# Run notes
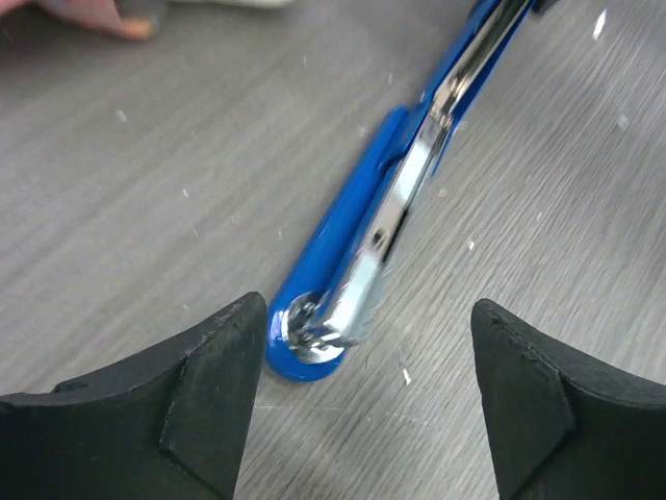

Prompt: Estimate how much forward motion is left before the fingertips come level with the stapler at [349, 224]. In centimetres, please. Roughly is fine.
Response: 7cm.

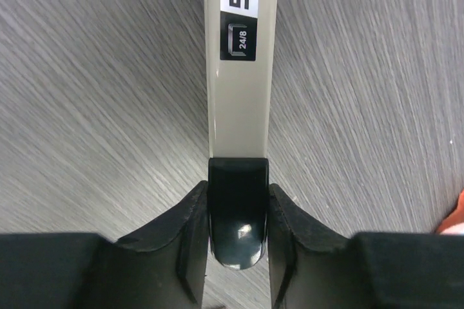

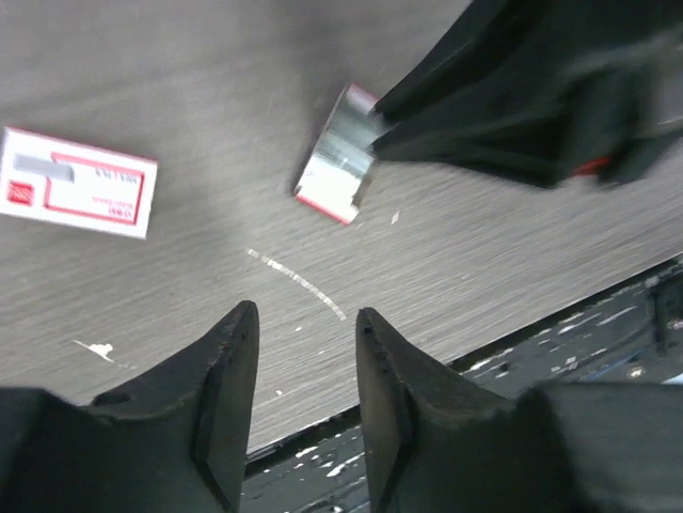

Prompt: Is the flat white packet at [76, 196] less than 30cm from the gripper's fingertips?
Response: Yes.

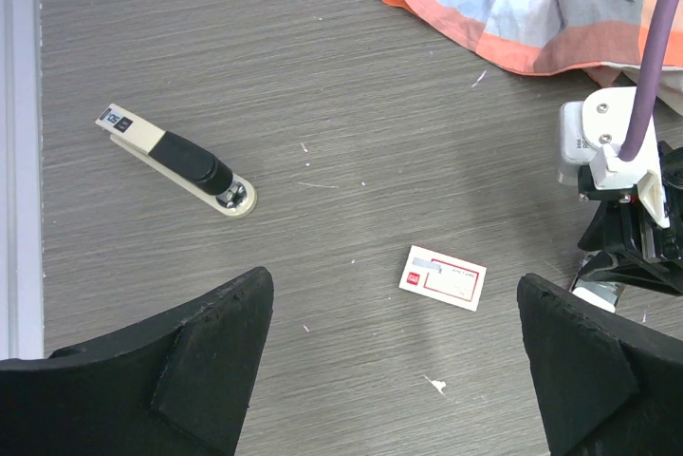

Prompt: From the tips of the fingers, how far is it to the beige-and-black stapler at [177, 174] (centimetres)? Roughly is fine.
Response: 24cm.

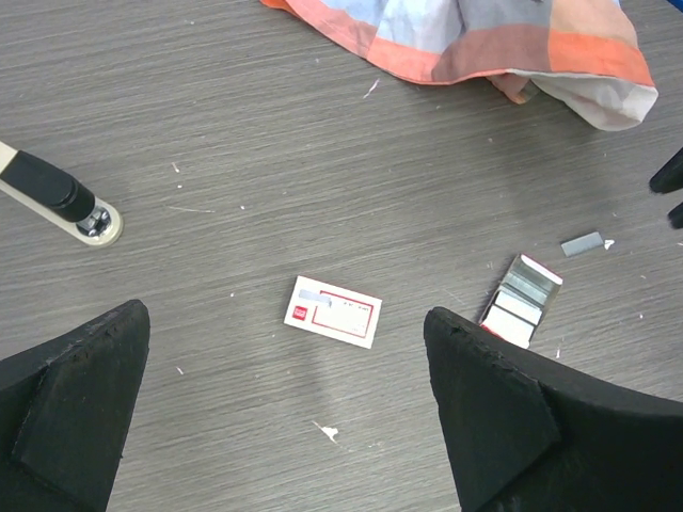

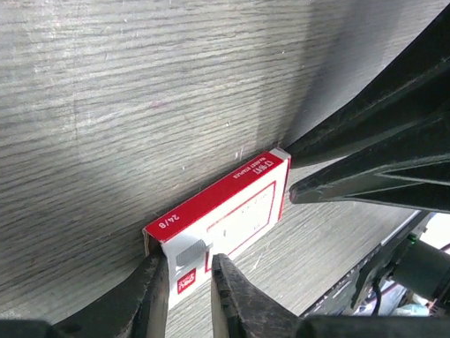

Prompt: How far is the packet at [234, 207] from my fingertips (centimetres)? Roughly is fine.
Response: 3cm.

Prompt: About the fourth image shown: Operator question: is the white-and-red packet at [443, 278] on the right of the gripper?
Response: Yes.

